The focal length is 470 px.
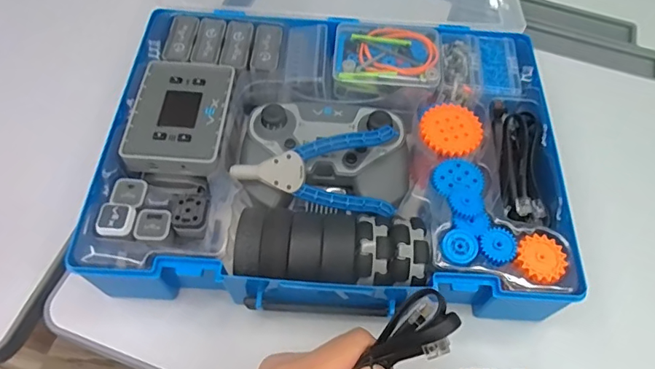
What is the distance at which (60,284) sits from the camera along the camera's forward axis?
15.16 inches

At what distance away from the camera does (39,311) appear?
37.6 centimetres

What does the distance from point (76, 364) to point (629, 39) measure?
3.494ft

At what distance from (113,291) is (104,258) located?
3.4 centimetres

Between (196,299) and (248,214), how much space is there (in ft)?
0.295

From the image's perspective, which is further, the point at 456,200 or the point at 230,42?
the point at 230,42

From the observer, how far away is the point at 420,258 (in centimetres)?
33.8

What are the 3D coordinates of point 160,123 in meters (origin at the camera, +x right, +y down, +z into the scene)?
(-0.135, -0.049, 0.384)

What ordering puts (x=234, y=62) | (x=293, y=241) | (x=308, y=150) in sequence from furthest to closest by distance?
(x=234, y=62) > (x=308, y=150) > (x=293, y=241)

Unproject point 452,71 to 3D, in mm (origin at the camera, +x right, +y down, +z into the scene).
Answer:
(118, -107, 446)

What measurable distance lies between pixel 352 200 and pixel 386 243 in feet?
0.166

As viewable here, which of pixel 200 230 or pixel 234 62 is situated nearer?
pixel 200 230

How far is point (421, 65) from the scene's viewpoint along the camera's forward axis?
41.8 centimetres

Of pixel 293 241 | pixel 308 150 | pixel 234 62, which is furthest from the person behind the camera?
pixel 234 62

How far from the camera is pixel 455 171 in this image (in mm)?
374

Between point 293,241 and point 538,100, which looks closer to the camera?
point 293,241

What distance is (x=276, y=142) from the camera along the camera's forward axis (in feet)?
1.312

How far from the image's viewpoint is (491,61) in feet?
1.440

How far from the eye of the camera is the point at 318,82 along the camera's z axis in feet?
1.386

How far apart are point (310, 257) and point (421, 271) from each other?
0.263ft

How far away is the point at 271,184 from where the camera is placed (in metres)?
0.379

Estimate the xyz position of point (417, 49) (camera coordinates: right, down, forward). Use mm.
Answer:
(82, -123, 431)

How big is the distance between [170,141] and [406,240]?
7.82 inches
